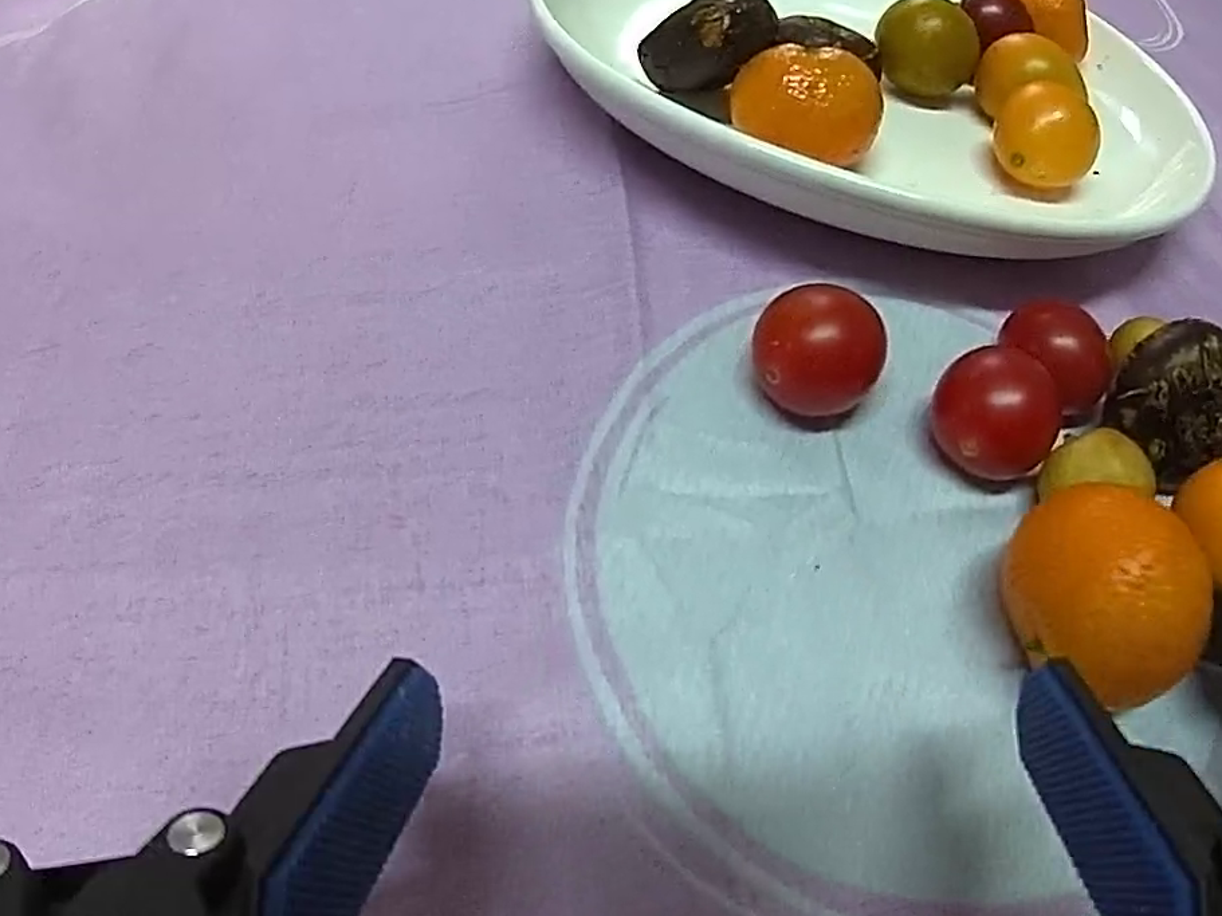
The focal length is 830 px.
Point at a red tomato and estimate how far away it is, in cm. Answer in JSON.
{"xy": [818, 344], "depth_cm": 17.3}
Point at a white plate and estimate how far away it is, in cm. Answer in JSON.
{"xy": [894, 193], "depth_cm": 18.4}
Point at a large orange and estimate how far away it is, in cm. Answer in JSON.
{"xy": [1101, 574], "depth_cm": 13.3}
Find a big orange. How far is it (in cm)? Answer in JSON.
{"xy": [810, 102], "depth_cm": 21.0}
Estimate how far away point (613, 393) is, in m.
0.183
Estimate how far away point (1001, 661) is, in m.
0.156
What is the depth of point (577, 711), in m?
0.139
